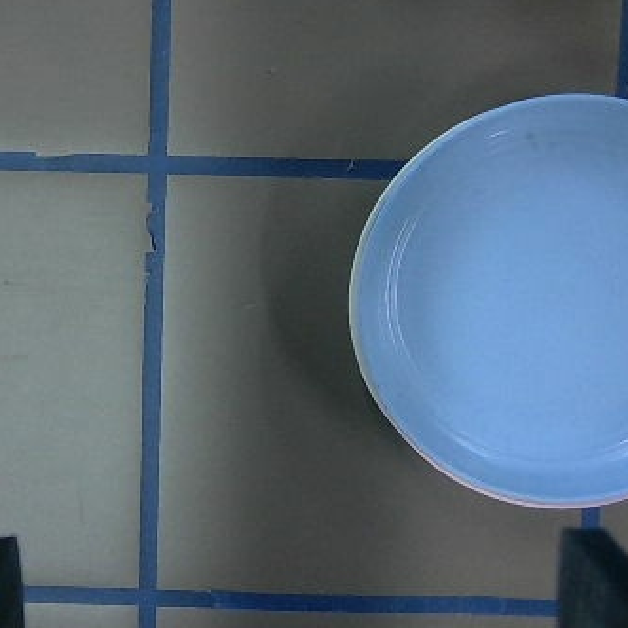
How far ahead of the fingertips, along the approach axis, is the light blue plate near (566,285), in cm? The light blue plate near (566,285) is 30.3 cm ahead.
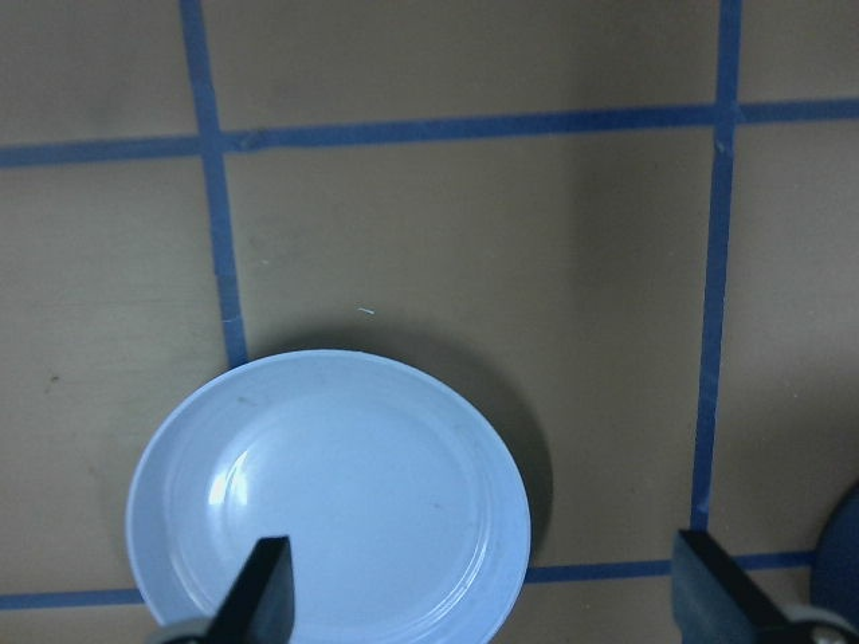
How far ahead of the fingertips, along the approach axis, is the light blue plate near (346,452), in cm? The light blue plate near (346,452) is 16.0 cm ahead.
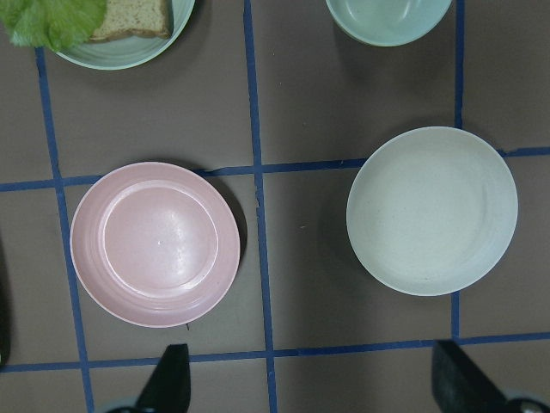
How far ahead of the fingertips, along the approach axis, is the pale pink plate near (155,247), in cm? The pale pink plate near (155,247) is 33.9 cm ahead.
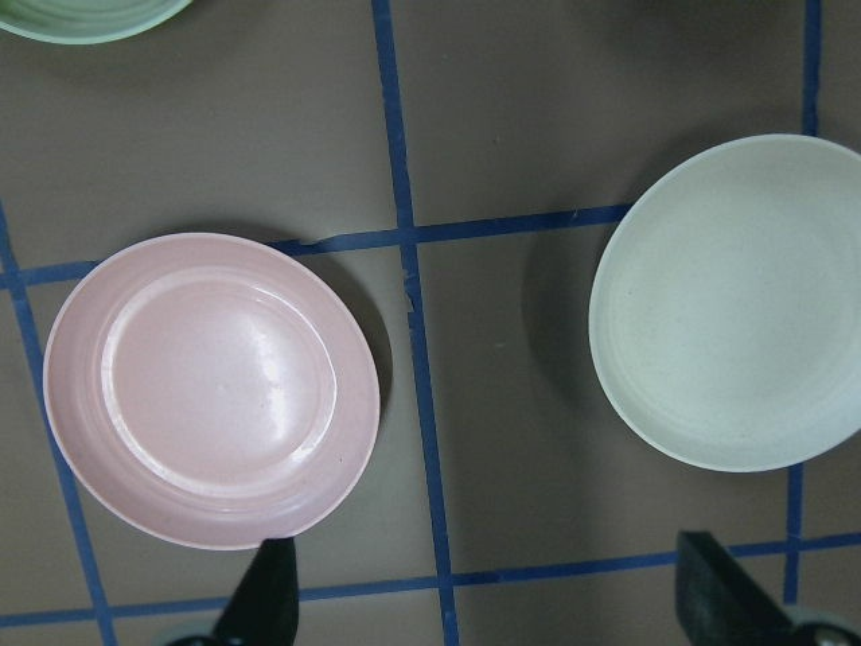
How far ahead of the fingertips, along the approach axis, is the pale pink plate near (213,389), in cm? The pale pink plate near (213,389) is 18.9 cm ahead.
